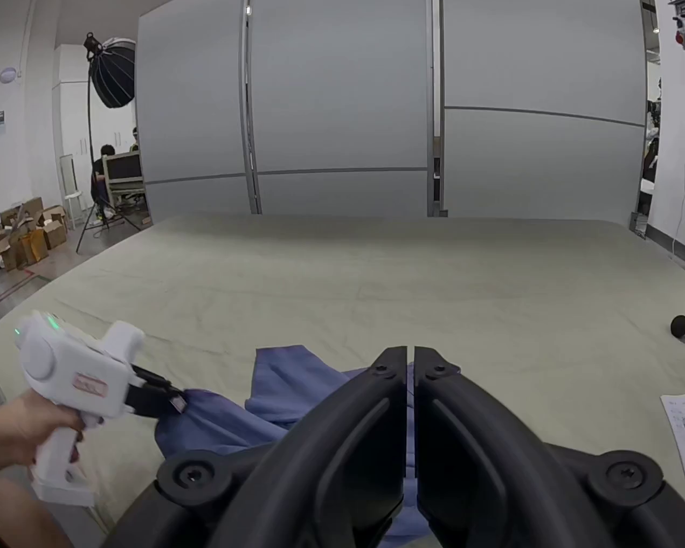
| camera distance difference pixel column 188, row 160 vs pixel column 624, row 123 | 74.1 cm |
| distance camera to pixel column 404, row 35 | 111.9 cm |
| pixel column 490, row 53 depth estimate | 104.1 cm |
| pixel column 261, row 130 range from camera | 151.2 cm |
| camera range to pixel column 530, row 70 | 102.1 cm |
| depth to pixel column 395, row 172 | 144.1 cm |
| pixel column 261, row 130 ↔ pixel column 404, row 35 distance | 88.5 cm |
